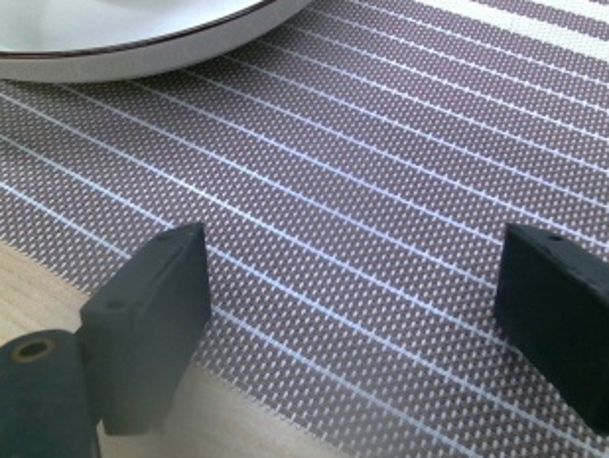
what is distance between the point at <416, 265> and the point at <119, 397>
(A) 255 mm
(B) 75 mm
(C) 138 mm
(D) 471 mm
B
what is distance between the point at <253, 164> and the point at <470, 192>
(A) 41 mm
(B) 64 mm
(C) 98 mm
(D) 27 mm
B
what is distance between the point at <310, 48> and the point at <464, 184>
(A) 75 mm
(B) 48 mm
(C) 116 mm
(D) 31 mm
A
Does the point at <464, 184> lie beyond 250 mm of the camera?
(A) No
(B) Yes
A
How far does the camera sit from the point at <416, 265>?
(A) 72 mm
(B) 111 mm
B
